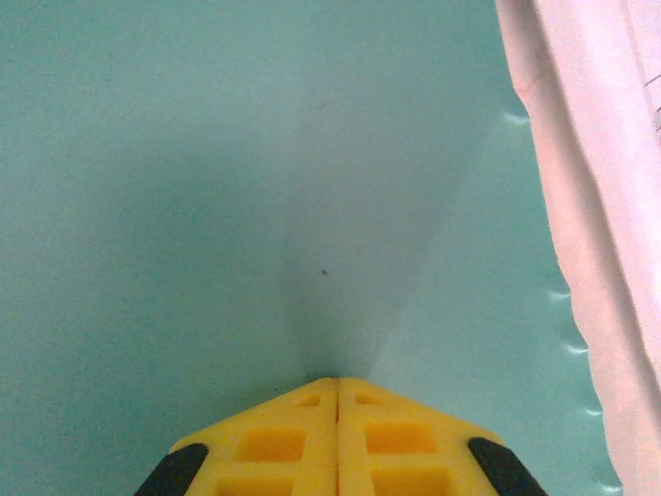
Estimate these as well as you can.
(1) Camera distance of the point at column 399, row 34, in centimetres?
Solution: 8.6
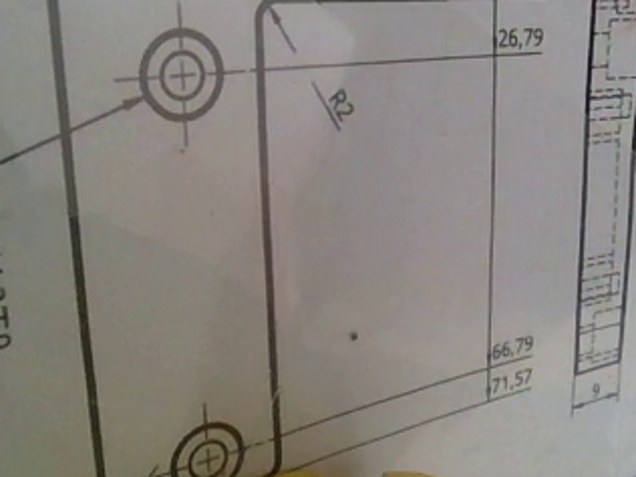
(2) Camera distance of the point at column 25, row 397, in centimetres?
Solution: 8.3
